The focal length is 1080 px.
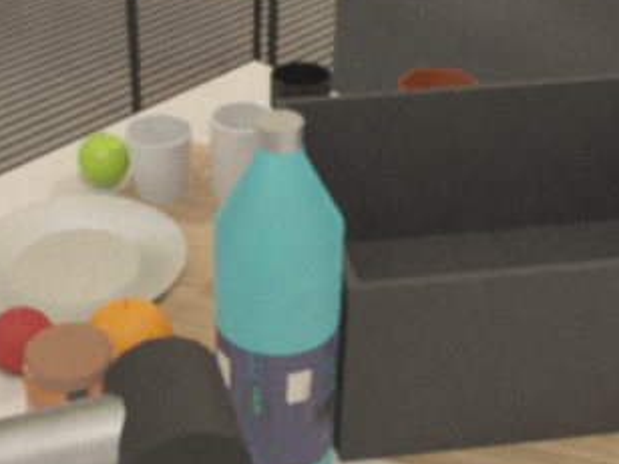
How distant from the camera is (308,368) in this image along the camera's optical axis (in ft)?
2.481

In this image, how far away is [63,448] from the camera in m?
0.540

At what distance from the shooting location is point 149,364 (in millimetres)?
562

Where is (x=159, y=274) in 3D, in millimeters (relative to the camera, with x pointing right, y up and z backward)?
(-146, -41, -1051)

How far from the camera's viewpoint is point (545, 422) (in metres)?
0.893

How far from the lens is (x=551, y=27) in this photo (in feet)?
4.523

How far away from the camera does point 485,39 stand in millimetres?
1451

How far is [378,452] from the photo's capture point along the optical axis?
2.875ft

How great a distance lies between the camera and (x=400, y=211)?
1113 mm

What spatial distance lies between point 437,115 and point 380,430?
0.337 meters

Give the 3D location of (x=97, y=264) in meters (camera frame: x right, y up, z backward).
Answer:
(-0.212, -0.033, -1.075)

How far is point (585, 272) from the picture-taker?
2.667 feet

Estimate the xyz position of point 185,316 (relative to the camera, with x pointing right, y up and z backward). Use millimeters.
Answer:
(-116, -79, -1018)
